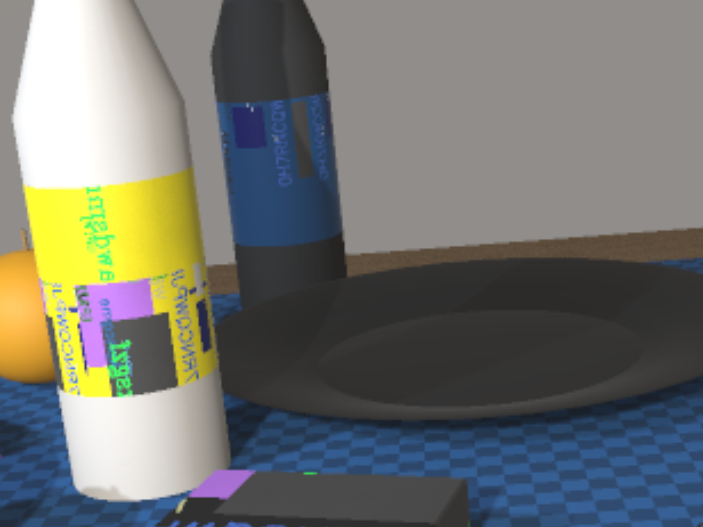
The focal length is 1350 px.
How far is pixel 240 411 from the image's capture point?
57.9 cm

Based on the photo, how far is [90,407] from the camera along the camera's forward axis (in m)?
0.49

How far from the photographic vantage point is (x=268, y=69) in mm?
694

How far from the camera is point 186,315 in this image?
0.49 metres

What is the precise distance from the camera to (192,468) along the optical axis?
495mm

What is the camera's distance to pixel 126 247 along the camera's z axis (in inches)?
18.54

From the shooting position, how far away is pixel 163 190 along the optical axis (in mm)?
475

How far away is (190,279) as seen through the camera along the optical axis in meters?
0.49

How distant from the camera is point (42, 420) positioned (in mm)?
593
